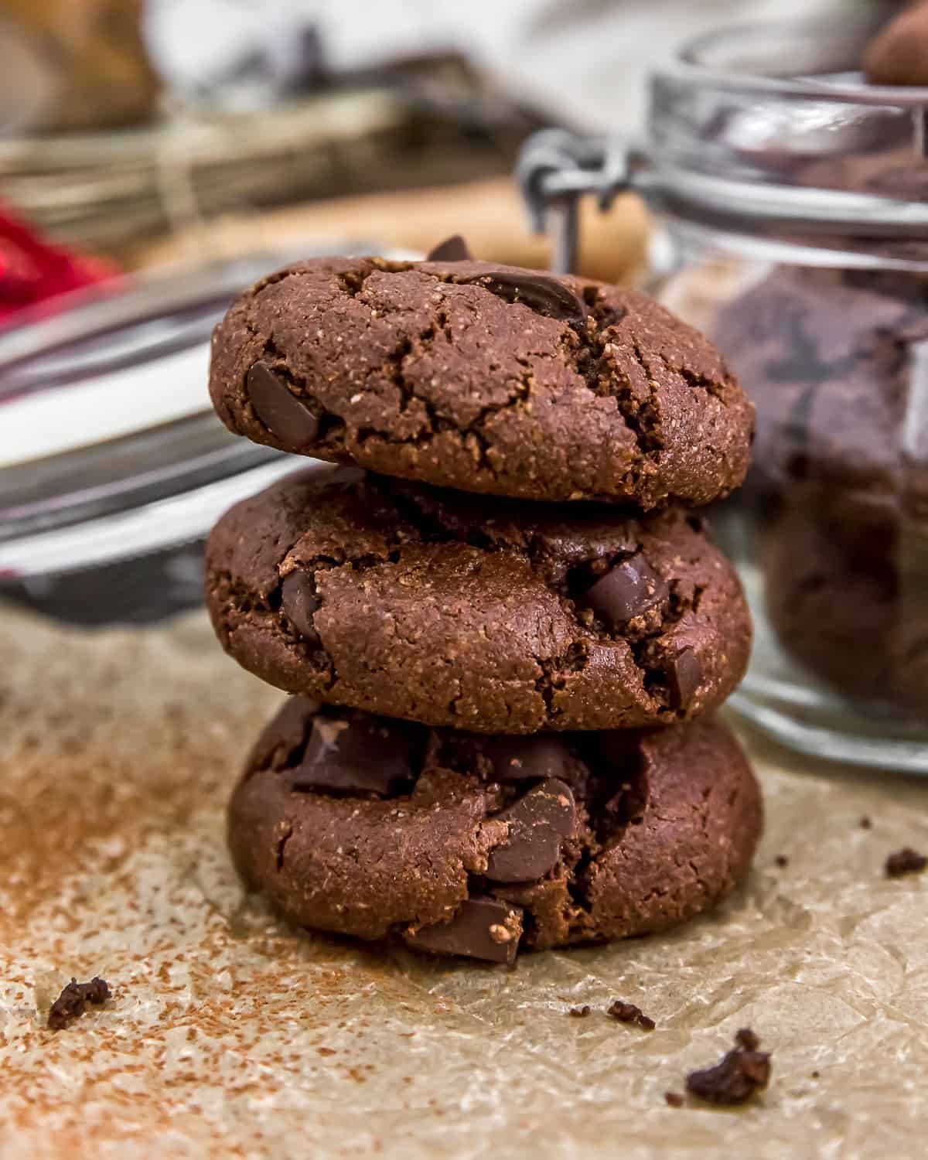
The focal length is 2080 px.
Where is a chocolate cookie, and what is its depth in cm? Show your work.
Location: (475, 607)
Edges: (206, 574), (749, 639)
Apparent size = √((749 - 206)² + (639 - 574)²) = 547 px
Real size ≈ 6.4 cm
Depth = focal length · real size / apparent size = 2080 · 6.4 / 547 = 24.3 cm
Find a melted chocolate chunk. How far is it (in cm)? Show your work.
Location: (355, 756)
Edges: (297, 765), (410, 752)
Apparent size = √((410 - 297)² + (765 - 752)²) = 114 px
Real size ≈ 1.4 cm
Depth = focal length · real size / apparent size = 2080 · 1.4 / 114 = 25.5 cm
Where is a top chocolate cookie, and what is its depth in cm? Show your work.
Location: (484, 382)
Edges: (215, 340), (753, 424)
Apparent size = √((753 - 215)² + (424 - 340)²) = 545 px
Real size ≈ 6.1 cm
Depth = focal length · real size / apparent size = 2080 · 6.1 / 545 = 23.3 cm
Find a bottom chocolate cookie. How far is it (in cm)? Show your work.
Location: (489, 832)
Edges: (229, 827), (758, 837)
Apparent size = √((758 - 229)² + (837 - 827)²) = 529 px
Real size ≈ 6.4 cm
Depth = focal length · real size / apparent size = 2080 · 6.4 / 529 = 25.2 cm
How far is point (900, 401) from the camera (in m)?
0.282
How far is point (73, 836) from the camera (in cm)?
28.4
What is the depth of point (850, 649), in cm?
29.6
